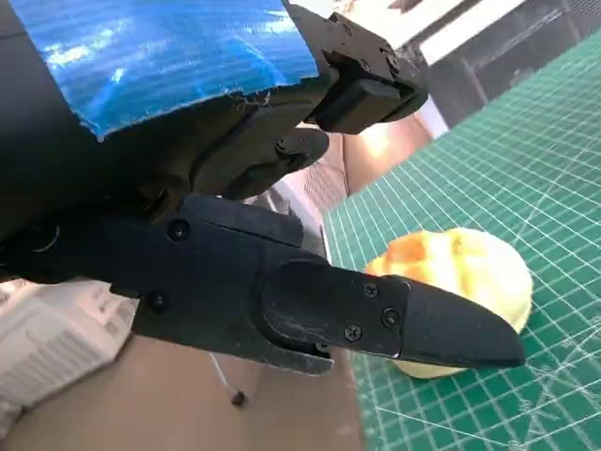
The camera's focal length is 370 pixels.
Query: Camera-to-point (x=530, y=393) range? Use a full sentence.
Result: From where the picture was taken, point (x=530, y=393) is about 13.8 centimetres away.
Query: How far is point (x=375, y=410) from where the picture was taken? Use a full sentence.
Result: From the lens, point (x=375, y=410) is about 17.6 centimetres away.
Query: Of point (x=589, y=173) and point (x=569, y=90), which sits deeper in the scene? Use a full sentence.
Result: Out of point (x=589, y=173) and point (x=569, y=90), the one further from the camera is point (x=569, y=90).
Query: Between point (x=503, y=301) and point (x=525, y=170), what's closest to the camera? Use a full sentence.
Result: Checking point (x=503, y=301) against point (x=525, y=170), the one with less depth is point (x=503, y=301).
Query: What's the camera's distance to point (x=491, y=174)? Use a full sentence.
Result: In this image, the depth of point (x=491, y=174) is roughly 25.7 centimetres.
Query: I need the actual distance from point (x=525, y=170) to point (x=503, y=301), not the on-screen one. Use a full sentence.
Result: A straight line from point (x=525, y=170) to point (x=503, y=301) would be 12.9 centimetres long.
